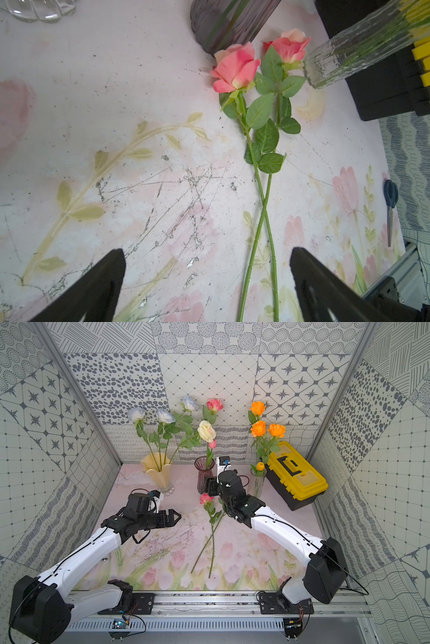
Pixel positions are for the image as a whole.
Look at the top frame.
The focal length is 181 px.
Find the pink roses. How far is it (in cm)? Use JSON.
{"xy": [234, 70], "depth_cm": 24.1}
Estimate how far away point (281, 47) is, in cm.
32.4
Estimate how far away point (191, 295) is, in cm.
22.6
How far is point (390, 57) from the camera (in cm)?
39.9
